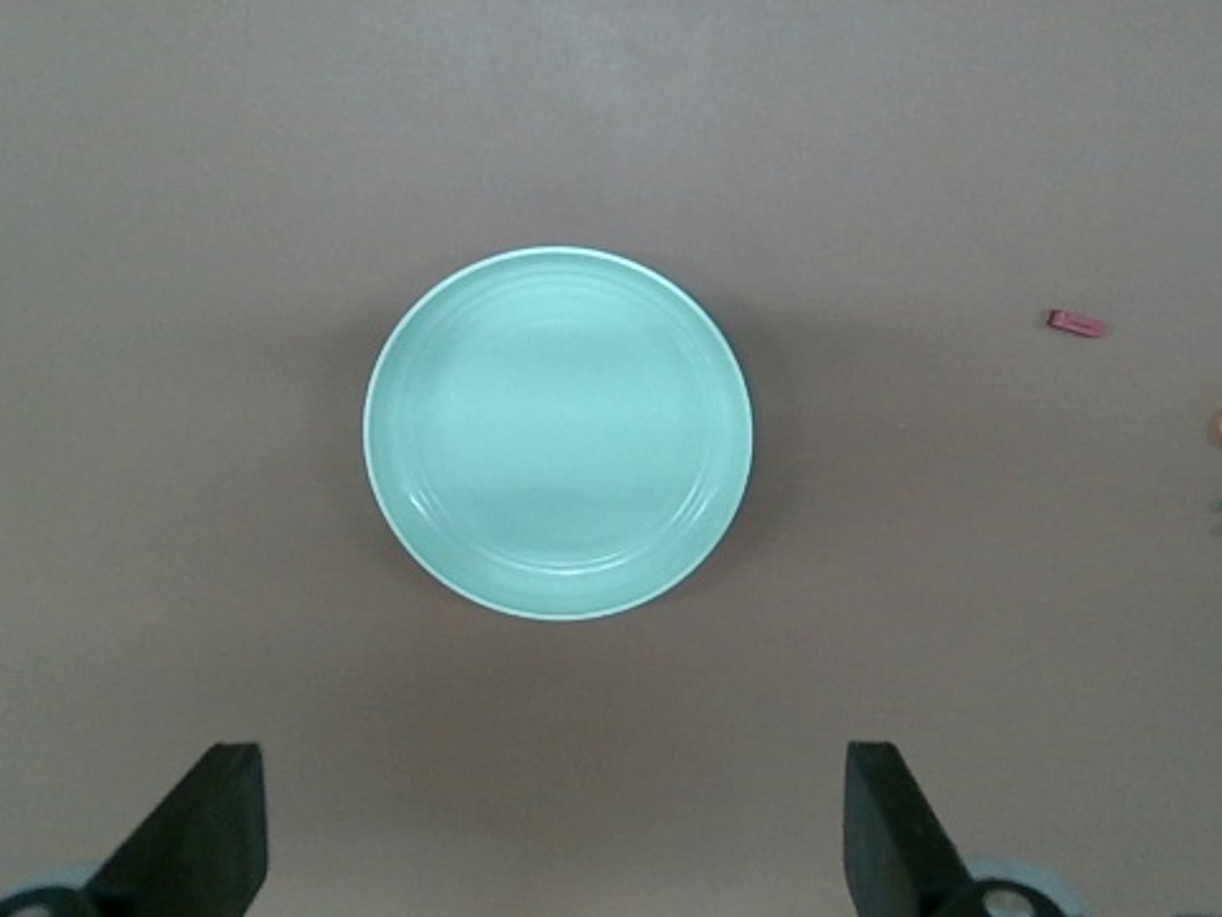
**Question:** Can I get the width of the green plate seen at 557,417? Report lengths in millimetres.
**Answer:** 195 millimetres

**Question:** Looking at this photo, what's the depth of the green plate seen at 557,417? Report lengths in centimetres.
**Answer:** 52 centimetres

